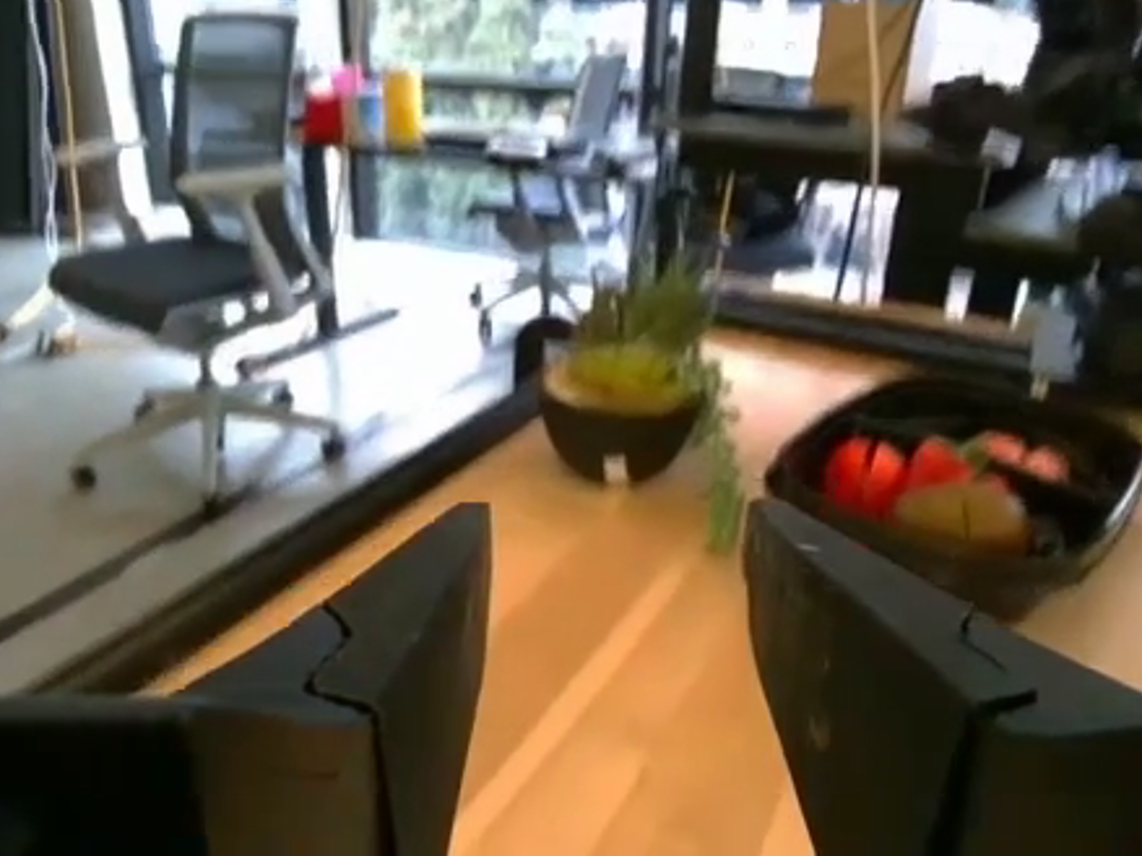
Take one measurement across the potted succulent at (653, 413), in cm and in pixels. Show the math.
Real size ≈ 10.7 cm
Endpoints: (550, 434), (726, 399)
Apparent size = sqrt((726 - 550)^2 + (434 - 399)^2) = 179 px
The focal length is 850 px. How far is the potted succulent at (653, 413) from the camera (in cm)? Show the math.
Distance = focal length * real size / apparent size = 850 * 10.7 / 179 = 50.8 cm
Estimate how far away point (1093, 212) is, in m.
0.613
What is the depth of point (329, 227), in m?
2.938
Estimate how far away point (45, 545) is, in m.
1.829
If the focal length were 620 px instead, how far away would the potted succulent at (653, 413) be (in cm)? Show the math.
Distance = focal length * real size / apparent size = 620 * 10.7 / 179 = 37.1 cm
